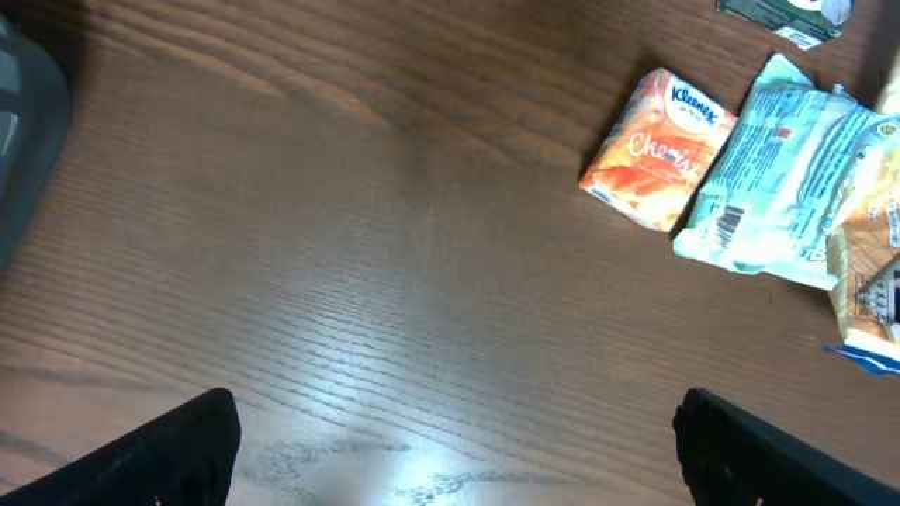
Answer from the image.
The Euclidean distance from the gripper fingertips to the green box @ (807,21) is 0.296 metres.
The gap from the gripper tips to the orange Kleenex pack @ (672,128) is around 0.211 metres.
To be in line with the green packet @ (807,141), the fingertips should slide 0.190 metres to the right.
The fingertips would draw level with the green packet @ (807,141) after a forward move of 0.172 metres.
Judging by the wrist camera, the tool tip reaches alignment with the green packet @ (807,141) by moving up.
